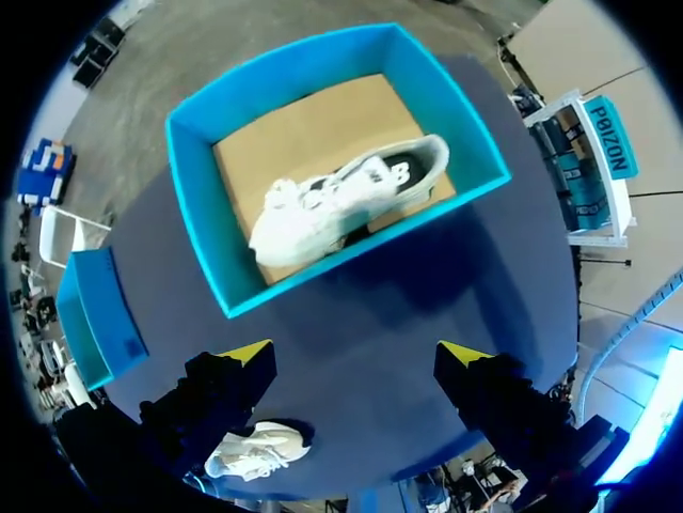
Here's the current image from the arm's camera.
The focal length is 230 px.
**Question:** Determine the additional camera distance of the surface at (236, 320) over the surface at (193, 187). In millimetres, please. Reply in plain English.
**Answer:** Estimated 124 millimeters.

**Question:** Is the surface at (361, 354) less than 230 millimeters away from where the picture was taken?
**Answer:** No.

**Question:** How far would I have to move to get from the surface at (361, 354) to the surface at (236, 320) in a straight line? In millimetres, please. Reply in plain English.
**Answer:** It's about 227 millimeters.

